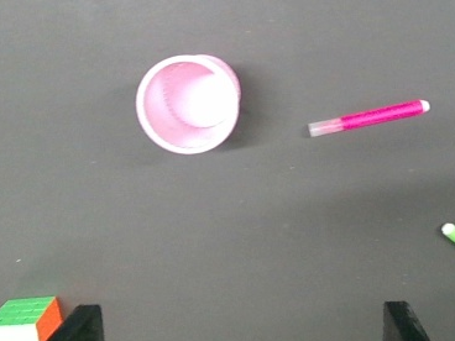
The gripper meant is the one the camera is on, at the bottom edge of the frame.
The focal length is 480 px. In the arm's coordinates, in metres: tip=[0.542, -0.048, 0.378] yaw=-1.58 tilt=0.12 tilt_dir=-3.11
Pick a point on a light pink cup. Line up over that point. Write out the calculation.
Light pink cup: at (188, 95)
Going straight down, the gripper lands at: (264, 136)
Offset right in the picture ~ -0.081 m
Offset up in the picture ~ 0.048 m
Picture right, in the arm's axes = (cos(yaw), sin(yaw)) = (cos(-1.58), sin(-1.58)) = (-0.009, -1.000)
Picture up, in the arm's axes = (-sin(yaw), cos(yaw)) = (1.000, -0.009)
Move = offset right * picture right + offset up * picture up = -0.081 * (-0.009, -1.000) + 0.048 * (1.000, -0.009) = (0.049, 0.081) m
Target = tip + move = (0.542, -0.048) + (0.049, 0.081) = (0.591, 0.033) m
Distance to move = sqrt(0.049**2 + 0.081**2) = 0.095 m
Lined up before the move (within 0.02 m)? 0.095 >= 0.02, so no
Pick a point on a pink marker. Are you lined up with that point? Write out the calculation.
Pink marker: at (416, 108)
Going straight down, the gripper lands at: (264, 136)
Offset right in the picture ~ 0.169 m
Offset up in the picture ~ 0.029 m
Picture right, in the arm's axes = (cos(yaw), sin(yaw)) = (cos(-1.58), sin(-1.58)) = (-0.009, -1.000)
Picture up, in the arm's axes = (-sin(yaw), cos(yaw)) = (1.000, -0.009)
Move = offset right * picture right + offset up * picture up = 0.169 * (-0.009, -1.000) + 0.029 * (1.000, -0.009) = (0.027, -0.169) m
Target = tip + move = (0.542, -0.048) + (0.027, -0.169) = (0.569, -0.217) m
Distance to move = sqrt(0.027**2 + (-0.169)**2) = 0.171 m
Lined up (within 0.02 m)? 0.171 >= 0.02, so no
